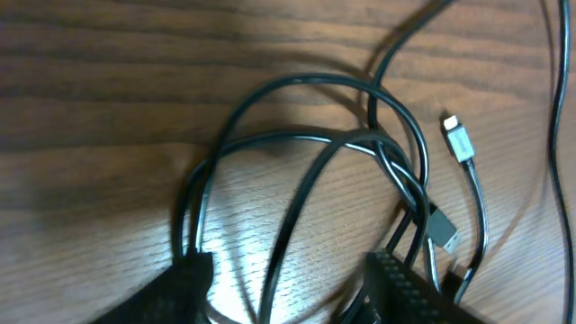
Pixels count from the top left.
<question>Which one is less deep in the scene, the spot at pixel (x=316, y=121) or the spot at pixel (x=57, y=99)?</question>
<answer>the spot at pixel (x=57, y=99)</answer>
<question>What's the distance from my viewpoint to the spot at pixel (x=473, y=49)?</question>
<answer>17 cm</answer>
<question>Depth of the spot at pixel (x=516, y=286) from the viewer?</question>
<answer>22 cm</answer>
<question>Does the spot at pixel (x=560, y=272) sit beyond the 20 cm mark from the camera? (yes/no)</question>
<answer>yes</answer>
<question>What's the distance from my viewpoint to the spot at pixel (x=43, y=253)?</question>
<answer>10 cm</answer>
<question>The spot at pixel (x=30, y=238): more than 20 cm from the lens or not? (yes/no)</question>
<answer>no</answer>
